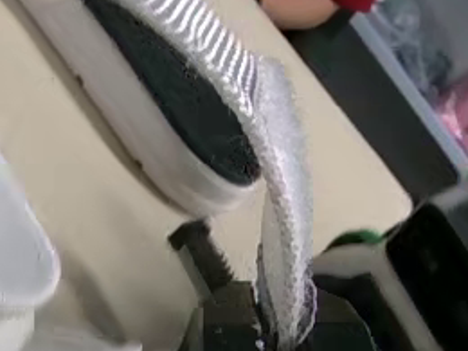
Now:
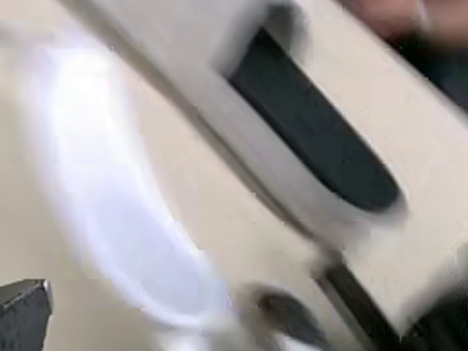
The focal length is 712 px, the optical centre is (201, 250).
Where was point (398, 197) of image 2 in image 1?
[259, 168]
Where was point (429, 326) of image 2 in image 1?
hidden
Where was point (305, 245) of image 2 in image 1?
[154, 208]
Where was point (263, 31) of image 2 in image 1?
out of view
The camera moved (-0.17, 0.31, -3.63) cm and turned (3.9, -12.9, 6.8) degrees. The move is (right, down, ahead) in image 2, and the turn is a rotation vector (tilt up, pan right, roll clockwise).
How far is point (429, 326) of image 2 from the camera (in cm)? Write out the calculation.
In image 1: hidden, so can't triangulate
Depth by eye ≈ 22.6 cm
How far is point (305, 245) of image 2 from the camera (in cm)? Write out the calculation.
In image 1: (154, 208)
Lens distortion: small
Corrected for the turn = (154, 208) rotated by (-3.9, 12.9, -6.8) degrees = (313, 253)
Parallax in x = 313 - 305 = 8 px, too small to triangulate
Depth by eye ≈ 33.3 cm
